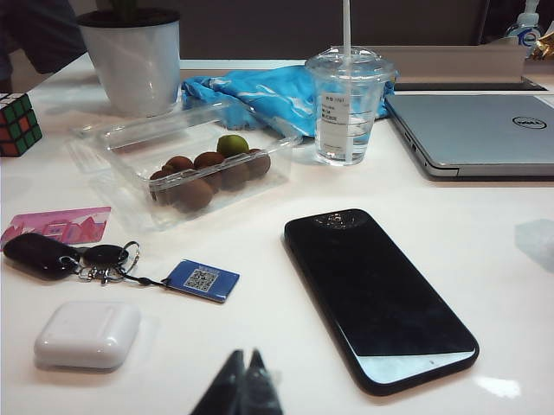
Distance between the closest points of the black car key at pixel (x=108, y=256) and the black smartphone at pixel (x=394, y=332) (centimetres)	12.6 cm
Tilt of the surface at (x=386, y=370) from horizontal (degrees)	3 deg
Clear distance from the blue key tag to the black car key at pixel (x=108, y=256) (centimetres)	4.0 cm
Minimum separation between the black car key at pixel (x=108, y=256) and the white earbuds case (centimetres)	5.2 cm
